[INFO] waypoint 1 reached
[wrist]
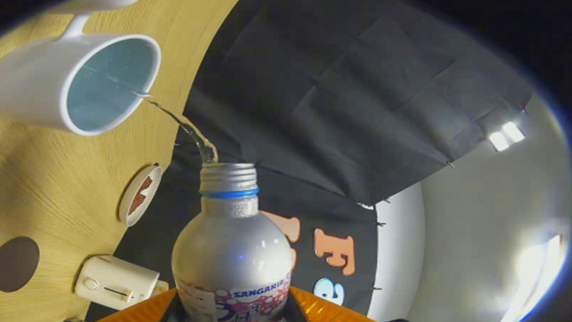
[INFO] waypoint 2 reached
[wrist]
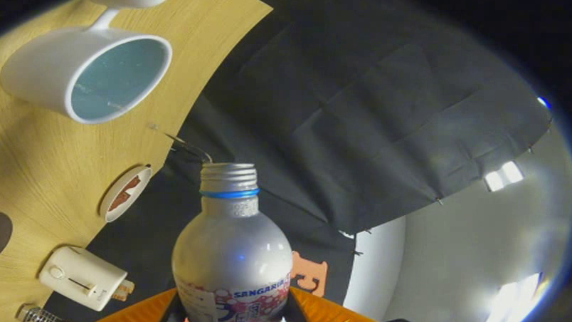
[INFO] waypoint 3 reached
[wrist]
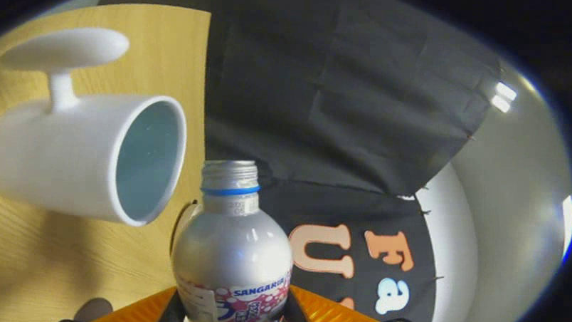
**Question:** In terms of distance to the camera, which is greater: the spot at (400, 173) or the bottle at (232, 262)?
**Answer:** The spot at (400, 173)

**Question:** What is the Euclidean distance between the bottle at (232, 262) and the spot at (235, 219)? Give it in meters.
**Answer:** 0.022 m

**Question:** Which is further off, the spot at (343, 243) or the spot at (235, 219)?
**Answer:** The spot at (343, 243)

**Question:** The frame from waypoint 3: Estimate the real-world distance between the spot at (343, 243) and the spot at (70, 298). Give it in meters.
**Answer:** 0.992 m

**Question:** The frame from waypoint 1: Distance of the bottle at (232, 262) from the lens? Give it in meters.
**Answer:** 0.086 m

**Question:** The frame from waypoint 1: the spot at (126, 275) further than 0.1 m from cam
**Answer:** Yes

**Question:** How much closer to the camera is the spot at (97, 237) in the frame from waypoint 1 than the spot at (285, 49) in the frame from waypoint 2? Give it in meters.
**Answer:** 0.324 m

